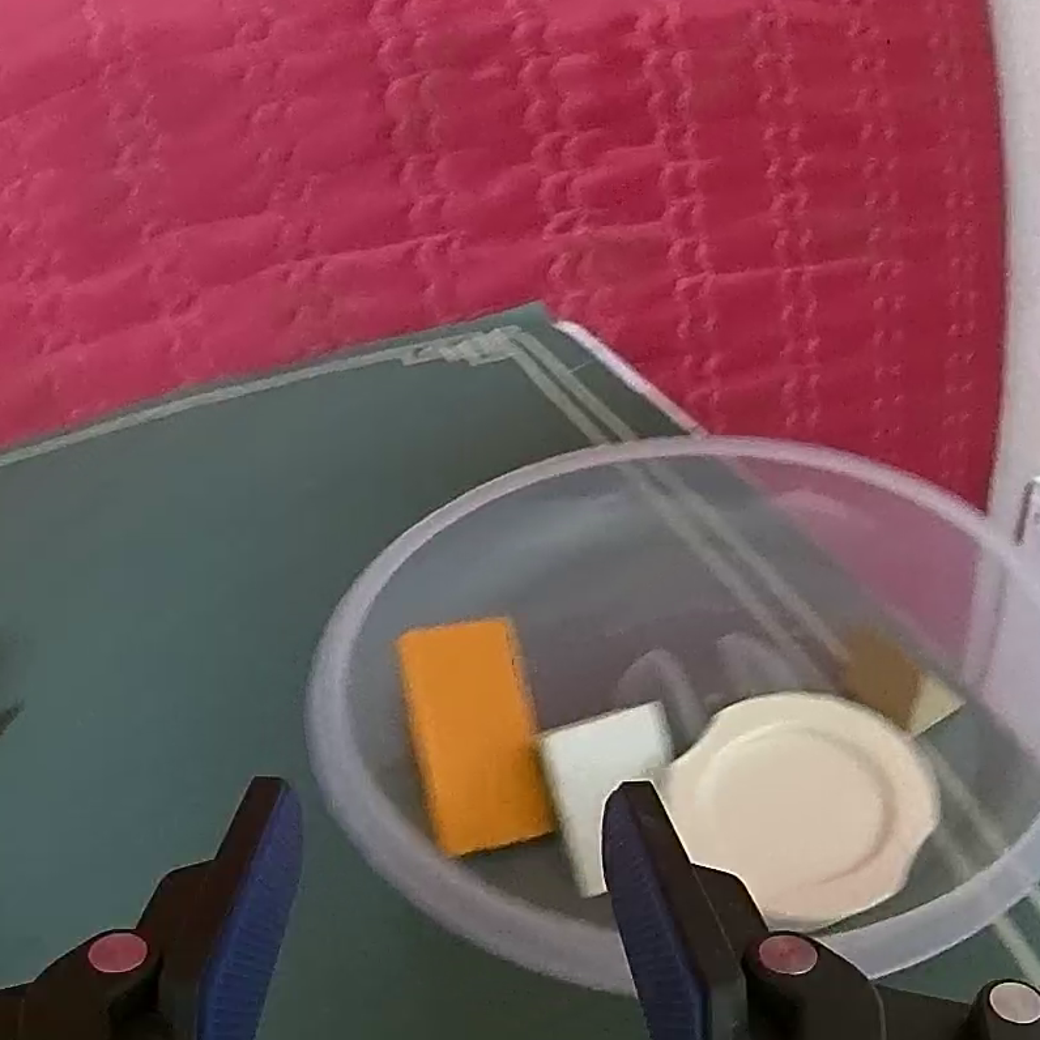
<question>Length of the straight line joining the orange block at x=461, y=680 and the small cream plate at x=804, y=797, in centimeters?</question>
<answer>Roughly 9.1 cm</answer>
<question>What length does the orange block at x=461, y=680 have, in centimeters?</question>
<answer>Roughly 5.9 cm</answer>
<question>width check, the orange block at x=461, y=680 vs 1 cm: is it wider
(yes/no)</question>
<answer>Yes</answer>
